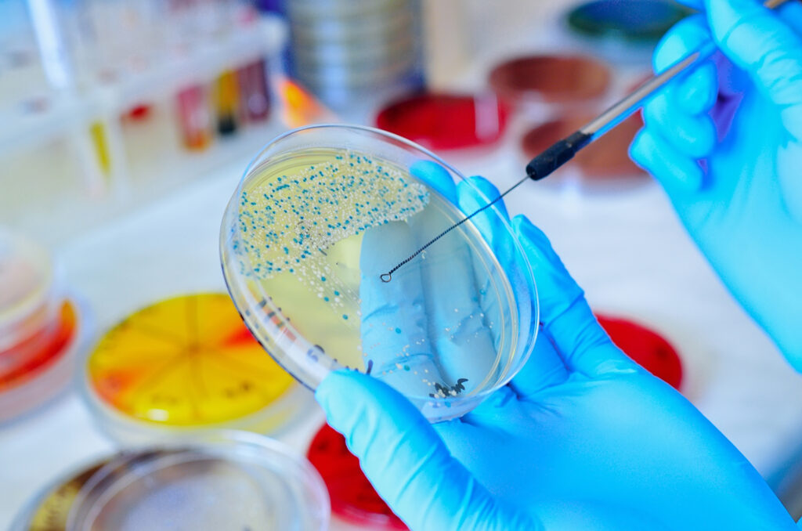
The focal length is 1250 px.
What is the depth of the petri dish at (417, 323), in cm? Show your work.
Endpoints: (222, 272), (532, 274)
Actual size ≈ 12.1 cm
Size in the image = √((532 - 222)² + (274 - 272)²) = 310 px
Distance from the camera = focal length × actual size / size in the image = 1250 × 12.1 / 310 = 48.8 cm
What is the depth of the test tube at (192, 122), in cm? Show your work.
Endpoints: (191, 85), (198, 151)
Actual size ≈ 4.1 cm
Size in the image = √((198 - 191)² + (151 - 85)²) = 66 px
Distance from the camera = focal length × actual size / size in the image = 1250 × 4.1 / 66 = 77.7 cm
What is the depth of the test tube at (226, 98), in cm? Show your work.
Endpoints: (226, 71), (226, 135)
Actual size ≈ 4.0 cm
Size in the image = 135 - 71 = 64 px
Distance from the camera = focal length × actual size / size in the image = 1250 × 4.0 / 64 = 78.1 cm
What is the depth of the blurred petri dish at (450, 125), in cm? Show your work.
Endpoints: (375, 117), (505, 126)
Actual size ≈ 8.6 cm
Size in the image = √((505 - 375)² + (126 - 117)²) = 130 px
Distance from the camera = focal length × actual size / size in the image = 1250 × 8.6 / 130 = 82.7 cm
